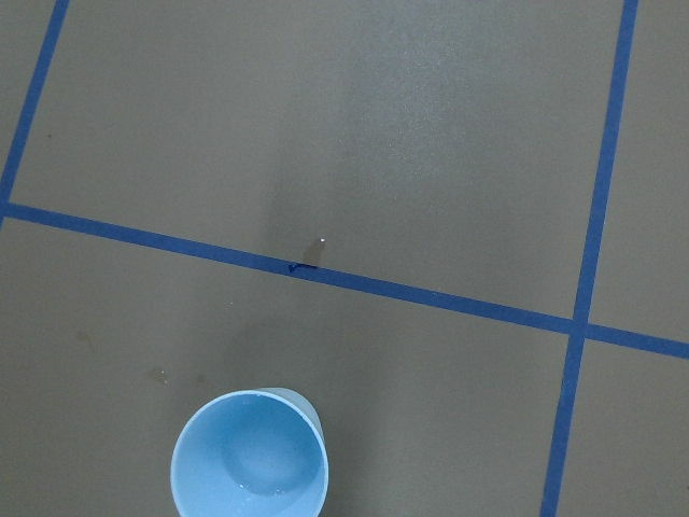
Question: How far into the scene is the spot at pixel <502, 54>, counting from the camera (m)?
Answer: Roughly 0.341 m from the viewpoint.

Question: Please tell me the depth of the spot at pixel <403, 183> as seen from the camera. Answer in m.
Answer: I'd say 0.333 m.

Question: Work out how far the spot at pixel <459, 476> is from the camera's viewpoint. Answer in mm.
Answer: It's roughly 312 mm from the lens.

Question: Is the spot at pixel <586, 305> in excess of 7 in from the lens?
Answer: yep

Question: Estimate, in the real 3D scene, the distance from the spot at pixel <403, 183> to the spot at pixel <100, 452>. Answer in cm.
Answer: Roughly 26.5 cm in a straight line.

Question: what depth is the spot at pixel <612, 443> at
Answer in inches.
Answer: The camera is 12.3 in from the spot at pixel <612, 443>.

